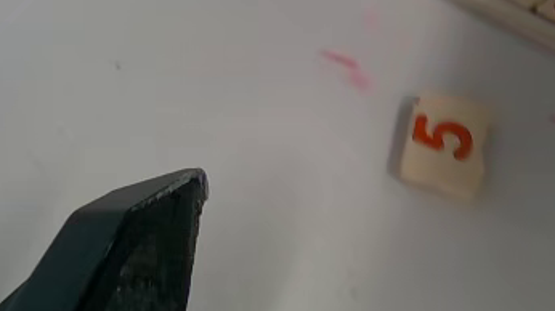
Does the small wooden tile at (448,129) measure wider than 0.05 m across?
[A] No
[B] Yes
A
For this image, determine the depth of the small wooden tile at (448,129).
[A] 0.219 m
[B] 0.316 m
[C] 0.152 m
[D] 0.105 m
A
